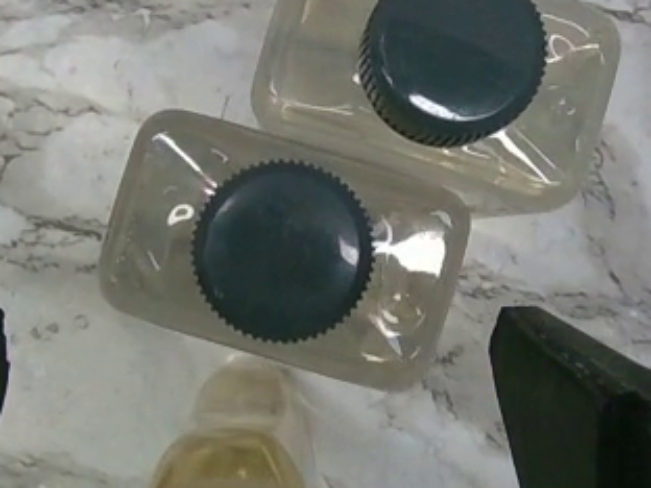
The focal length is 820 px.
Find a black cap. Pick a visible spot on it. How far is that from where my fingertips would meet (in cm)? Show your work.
Where the fingertips would meet: at (249, 319), depth ≈ 14.9 cm
Black cap: at (453, 57), depth ≈ 15.6 cm
Ahead = object depth - fingertip depth = 15.6 - 14.9 = 0.7 cm
Right of the fingertips ≈ 3.8 cm
Down from the fingertips ≈ -4.9 cm
Total distance = √(ahead² + right² + down²) = √(0.7² + 3.8² + (-4.9)²) = 6.2 cm
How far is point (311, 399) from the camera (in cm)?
33.4
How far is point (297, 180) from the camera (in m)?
0.156
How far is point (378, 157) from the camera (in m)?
0.179
